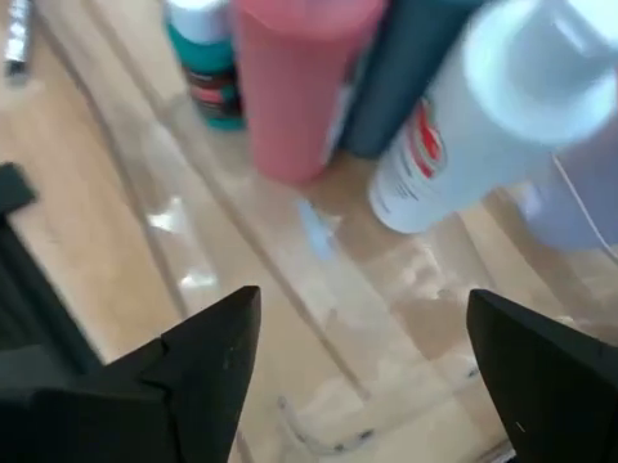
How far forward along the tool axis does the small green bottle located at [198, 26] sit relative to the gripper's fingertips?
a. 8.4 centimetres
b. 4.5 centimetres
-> a. 8.4 centimetres
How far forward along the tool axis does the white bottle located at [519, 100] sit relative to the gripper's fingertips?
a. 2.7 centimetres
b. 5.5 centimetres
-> a. 2.7 centimetres
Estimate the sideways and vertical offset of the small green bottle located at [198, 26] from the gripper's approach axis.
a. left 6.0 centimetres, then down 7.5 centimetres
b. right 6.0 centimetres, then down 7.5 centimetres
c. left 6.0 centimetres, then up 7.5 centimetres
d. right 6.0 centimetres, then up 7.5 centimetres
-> c. left 6.0 centimetres, then up 7.5 centimetres
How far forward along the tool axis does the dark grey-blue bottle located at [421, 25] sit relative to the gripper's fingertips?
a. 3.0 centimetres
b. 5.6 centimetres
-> b. 5.6 centimetres
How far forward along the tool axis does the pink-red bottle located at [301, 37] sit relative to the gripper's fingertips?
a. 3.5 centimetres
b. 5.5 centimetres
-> a. 3.5 centimetres
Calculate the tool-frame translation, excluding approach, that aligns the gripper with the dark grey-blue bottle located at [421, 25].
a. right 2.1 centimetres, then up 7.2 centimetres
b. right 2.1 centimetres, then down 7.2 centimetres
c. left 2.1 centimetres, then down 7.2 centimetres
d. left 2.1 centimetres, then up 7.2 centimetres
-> a. right 2.1 centimetres, then up 7.2 centimetres
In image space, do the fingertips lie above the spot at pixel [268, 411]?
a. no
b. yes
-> b. yes
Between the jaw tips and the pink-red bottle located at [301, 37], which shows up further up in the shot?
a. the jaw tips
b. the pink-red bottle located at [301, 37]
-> b. the pink-red bottle located at [301, 37]
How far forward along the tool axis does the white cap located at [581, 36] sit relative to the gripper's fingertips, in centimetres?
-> 1.1 centimetres
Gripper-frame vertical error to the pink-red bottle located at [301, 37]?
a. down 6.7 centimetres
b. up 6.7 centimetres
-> b. up 6.7 centimetres
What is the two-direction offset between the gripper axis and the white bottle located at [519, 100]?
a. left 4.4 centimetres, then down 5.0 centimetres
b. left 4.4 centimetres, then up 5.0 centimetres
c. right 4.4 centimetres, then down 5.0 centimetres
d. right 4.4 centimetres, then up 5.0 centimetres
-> d. right 4.4 centimetres, then up 5.0 centimetres
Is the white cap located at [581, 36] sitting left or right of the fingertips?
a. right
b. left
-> a. right
